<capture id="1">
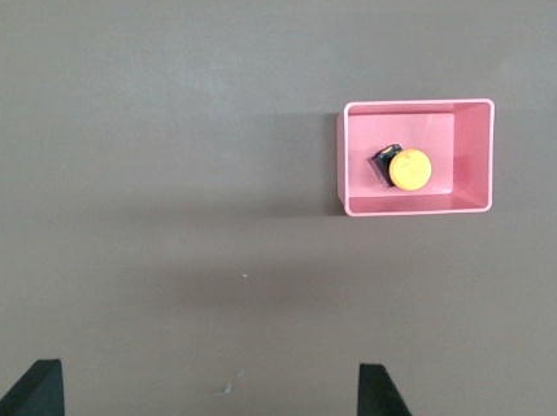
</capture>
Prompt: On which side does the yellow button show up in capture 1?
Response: right

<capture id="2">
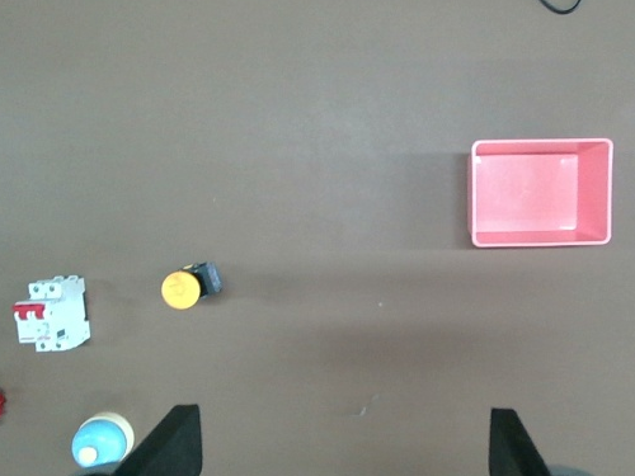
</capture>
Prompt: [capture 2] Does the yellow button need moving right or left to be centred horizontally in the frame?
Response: right

